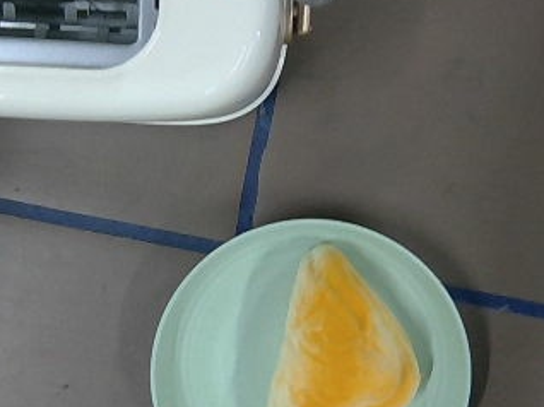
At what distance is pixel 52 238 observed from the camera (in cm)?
51.4

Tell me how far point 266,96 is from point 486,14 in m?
0.149

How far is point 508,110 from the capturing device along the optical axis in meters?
0.498

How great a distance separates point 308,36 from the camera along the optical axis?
0.495 m

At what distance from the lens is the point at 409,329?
50.7cm

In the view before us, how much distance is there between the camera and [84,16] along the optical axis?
0.359 m

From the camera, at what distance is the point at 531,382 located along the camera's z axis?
518 mm

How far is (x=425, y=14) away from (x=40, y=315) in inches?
12.33

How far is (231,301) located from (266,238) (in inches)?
1.91

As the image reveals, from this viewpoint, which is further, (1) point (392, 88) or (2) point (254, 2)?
(1) point (392, 88)

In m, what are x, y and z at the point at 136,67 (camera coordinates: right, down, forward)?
(-0.059, -0.059, 0.342)

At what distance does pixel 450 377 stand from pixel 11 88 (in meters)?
0.320

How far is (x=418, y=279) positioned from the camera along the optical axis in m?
0.495

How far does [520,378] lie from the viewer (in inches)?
20.37

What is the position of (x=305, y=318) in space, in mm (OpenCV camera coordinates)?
(20, 69, 475)

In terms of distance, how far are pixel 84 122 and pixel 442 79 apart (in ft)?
0.751

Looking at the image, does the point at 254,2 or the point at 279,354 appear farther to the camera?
the point at 279,354

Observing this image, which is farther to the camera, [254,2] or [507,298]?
[507,298]

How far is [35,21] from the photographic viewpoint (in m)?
0.363

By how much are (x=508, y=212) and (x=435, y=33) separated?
4.90 inches

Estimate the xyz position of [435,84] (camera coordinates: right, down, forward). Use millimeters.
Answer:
(104, -76, 497)
